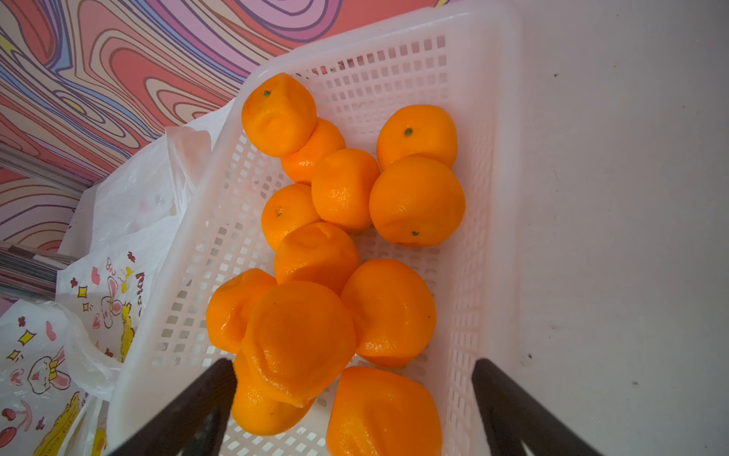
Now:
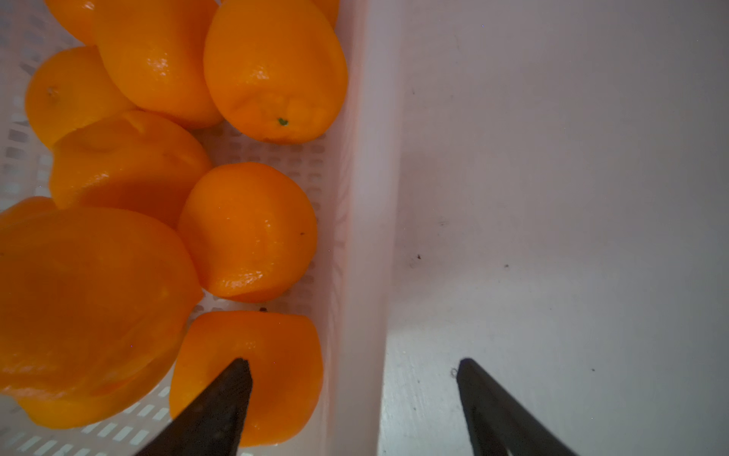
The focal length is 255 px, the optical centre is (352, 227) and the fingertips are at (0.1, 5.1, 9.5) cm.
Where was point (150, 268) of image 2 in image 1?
[335, 325]
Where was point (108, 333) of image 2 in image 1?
[313, 363]
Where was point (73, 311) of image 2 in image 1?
[300, 344]
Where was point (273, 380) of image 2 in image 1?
[409, 426]
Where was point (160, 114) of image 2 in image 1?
[334, 224]
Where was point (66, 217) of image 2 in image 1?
[298, 285]
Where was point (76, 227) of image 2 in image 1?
[302, 293]
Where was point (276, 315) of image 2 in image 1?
[405, 379]
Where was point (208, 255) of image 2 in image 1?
[362, 322]
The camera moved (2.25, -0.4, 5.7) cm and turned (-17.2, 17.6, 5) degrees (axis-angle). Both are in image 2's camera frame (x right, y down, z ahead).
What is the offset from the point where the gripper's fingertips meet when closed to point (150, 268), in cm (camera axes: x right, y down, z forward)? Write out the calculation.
In image 1: (335, 325)
Lens distortion: small
With the camera's turn undone = (335, 325) rotated by (17.2, -17.6, -5) degrees = (261, 252)
Disparity in x = 261 - 150 = 111 px
Pixels from centre = 261 - 352 = -91 px
Depth = (focal length × move right - pixels from centre × move ahead) / disparity = (255 × 2.25 - (-91) × 5.7) / 111 = (573.75 - (-518.7)) / 111 = 1092.45 / 111 = 9.8 cm
Right of the camera = (x - centre x) × depth / focal length = (150 - 352) × 9.8 / 255 = -7.8 cm
Down from the camera = (y - centre y) × depth / focal length = (268 - 227) × 9.8 / 255 = 1.6 cm
Offset = (right, down, depth) - fingertips = (-7.8, 1.6, 9.8) - (0.1, 5.1, 9.5) = (-7.9, -3.5, 0.3) cm
Would the fingertips close on that exact spot? no
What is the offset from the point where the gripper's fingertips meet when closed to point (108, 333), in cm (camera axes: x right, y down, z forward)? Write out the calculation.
In image 1: (313, 363)
Lens distortion: small
With the camera's turn undone = (313, 363) rotated by (17.2, -17.6, -5) degrees = (244, 289)
Disparity in x = 244 - 108 = 136 px
Pixels from centre = 244 - 352 = -108 px
Depth = (focal length × move right - pixels from centre × move ahead) / disparity = (255 × 2.25 - (-108) × 5.7) / 136 = (573.75 - (-615.6)) / 136 = 1189.35 / 136 = 8.7 cm
Right of the camera ≈ -8.4 cm
Down from the camera ≈ 3.4 cm
Offset = (right, down, depth) - fingertips = (-8.4, 3.4, 8.7) - (0.1, 5.1, 9.5) = (-8.5, -1.7, -0.8) cm
Would the fingertips close on that exact spot? no
